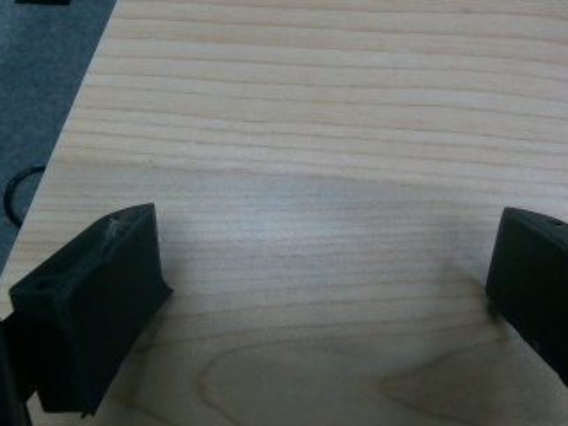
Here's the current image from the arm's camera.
camera to the surface at (x=220, y=176) distance pls
1: 23.0 centimeters 2: 16.3 centimeters 3: 32.6 centimeters 4: 11.5 centimeters
4
If I drew a straight line from the surface at (x=78, y=279) to the surface at (x=220, y=176), how long would it be?
1: 6.0 centimeters 2: 2.9 centimeters 3: 4.1 centimeters
1
Need the closer of the surface at (x=107, y=121) and the surface at (x=2, y=149) to the camera.
1: the surface at (x=2, y=149) 2: the surface at (x=107, y=121)
2
how far apart the surface at (x=107, y=121) and the surface at (x=2, y=149)
1: 32.6 centimeters 2: 53.0 centimeters 3: 86.3 centimeters 4: 140.5 centimeters
3
Pick the farther one: the surface at (x=416, y=398) or the surface at (x=78, y=279).
1: the surface at (x=416, y=398) 2: the surface at (x=78, y=279)
1
